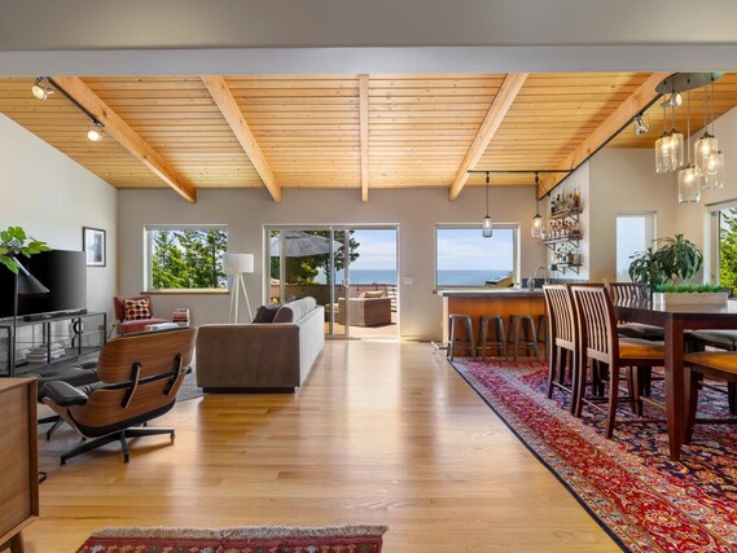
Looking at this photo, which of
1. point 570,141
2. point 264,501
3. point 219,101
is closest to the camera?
point 264,501

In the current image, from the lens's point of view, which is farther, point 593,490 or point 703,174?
point 703,174

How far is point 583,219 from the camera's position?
629 centimetres

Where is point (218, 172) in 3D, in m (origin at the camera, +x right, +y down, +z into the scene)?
(-2.44, -1.68, 6.73)

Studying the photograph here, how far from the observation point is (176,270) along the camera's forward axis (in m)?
7.48

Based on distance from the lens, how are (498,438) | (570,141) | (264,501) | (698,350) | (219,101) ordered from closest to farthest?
1. (264,501)
2. (498,438)
3. (698,350)
4. (219,101)
5. (570,141)

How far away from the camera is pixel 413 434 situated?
2.84 m

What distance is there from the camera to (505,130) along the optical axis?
5.61 meters

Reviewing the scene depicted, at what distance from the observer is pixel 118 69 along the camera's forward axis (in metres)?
2.27

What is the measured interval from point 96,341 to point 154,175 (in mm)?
2790

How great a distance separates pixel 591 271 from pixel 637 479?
14.7 ft

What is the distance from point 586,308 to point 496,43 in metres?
1.93

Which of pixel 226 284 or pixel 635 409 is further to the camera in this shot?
pixel 226 284

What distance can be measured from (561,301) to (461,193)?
4.20 meters

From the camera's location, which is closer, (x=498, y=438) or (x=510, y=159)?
(x=498, y=438)

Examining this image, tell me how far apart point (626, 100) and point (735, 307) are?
10.5 feet

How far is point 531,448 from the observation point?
2.59m

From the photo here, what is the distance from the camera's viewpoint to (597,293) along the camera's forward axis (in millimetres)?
2797

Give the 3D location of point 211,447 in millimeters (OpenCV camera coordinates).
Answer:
(-1001, 1091, 2647)

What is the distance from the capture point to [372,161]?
251 inches

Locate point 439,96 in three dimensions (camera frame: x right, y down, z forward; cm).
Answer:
(82, -208, 483)

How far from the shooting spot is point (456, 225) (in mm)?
7440

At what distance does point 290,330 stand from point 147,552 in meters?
2.37
